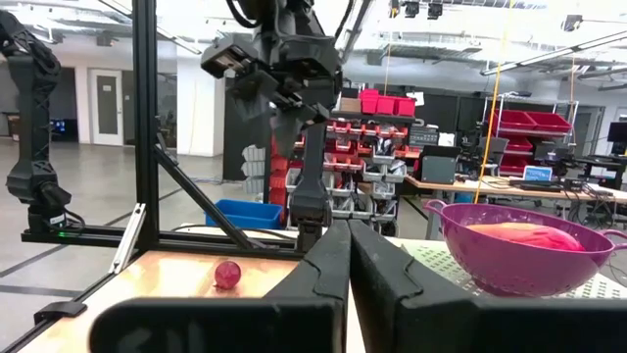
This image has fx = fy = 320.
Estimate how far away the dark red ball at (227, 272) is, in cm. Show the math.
True size ~ 4.8 cm
Endpoints: (227, 261), (227, 288)
Size in the image = 288 - 261 = 27 px
Depth = focal length * true size / size in the image = 320 * 4.8 / 27 = 56.9 cm
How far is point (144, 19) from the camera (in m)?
0.623
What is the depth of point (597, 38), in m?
4.097
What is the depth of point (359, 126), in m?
2.301
